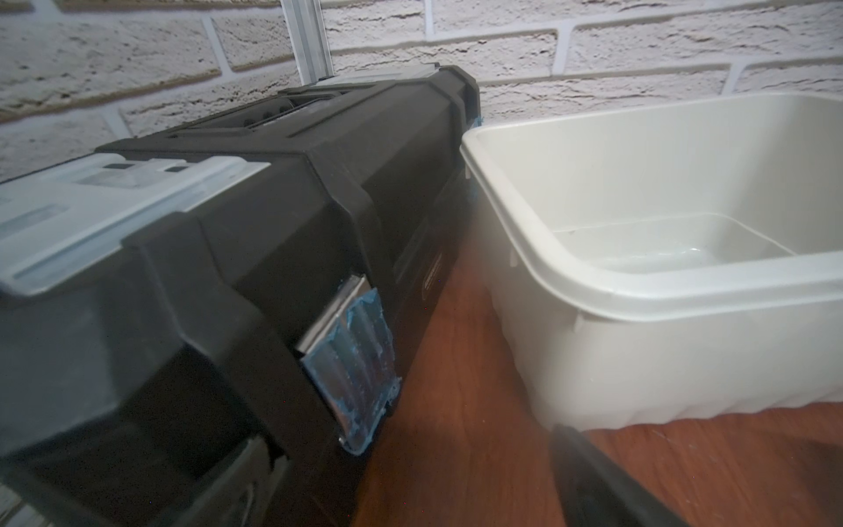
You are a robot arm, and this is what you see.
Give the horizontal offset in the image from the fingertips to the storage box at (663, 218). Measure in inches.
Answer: Just about 10.6 inches to the right.
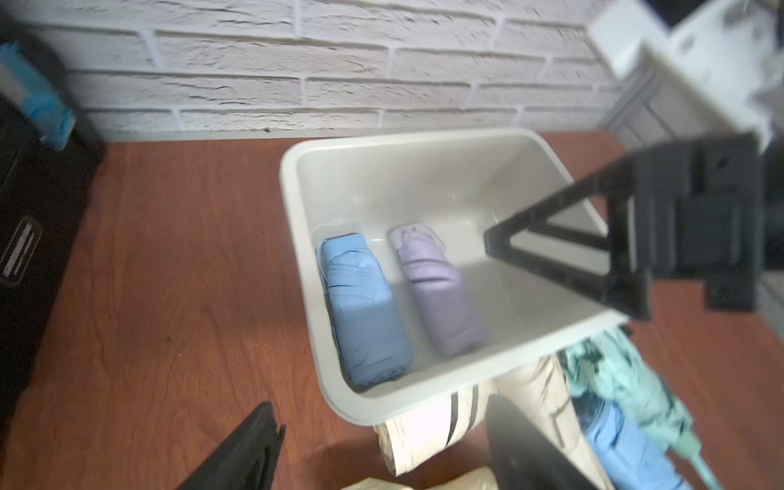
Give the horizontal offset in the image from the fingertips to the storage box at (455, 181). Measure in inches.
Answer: Just about 3.6 inches to the right.
